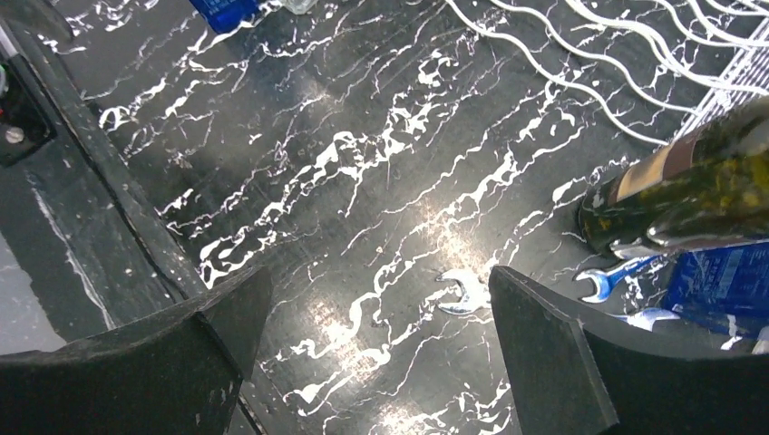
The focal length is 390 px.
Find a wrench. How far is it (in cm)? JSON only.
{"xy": [473, 290], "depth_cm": 37.4}
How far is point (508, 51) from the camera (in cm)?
41.6
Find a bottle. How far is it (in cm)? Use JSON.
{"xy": [685, 203], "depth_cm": 23.1}
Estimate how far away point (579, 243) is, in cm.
37.8
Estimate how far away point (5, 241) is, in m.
0.429
